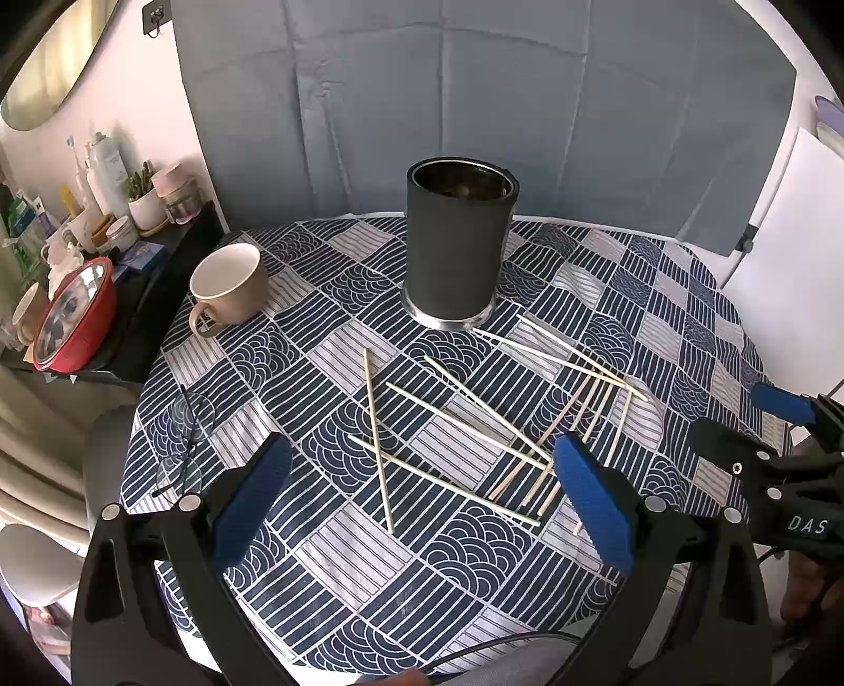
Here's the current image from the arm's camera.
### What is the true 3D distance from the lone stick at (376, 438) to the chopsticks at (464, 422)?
8.6 cm

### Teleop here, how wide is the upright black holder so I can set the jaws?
10.0 cm

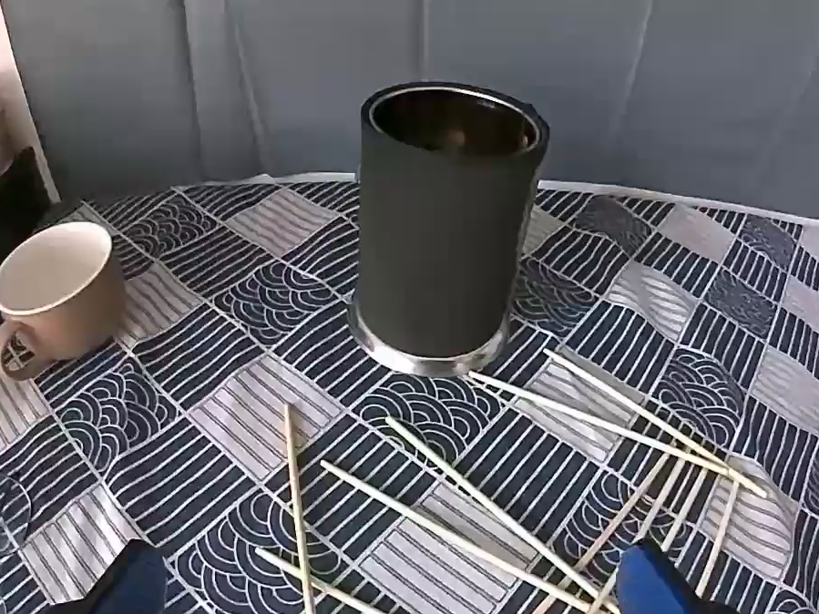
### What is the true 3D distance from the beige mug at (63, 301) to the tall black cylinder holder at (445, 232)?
24.7 cm

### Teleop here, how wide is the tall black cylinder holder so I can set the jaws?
9.8 cm

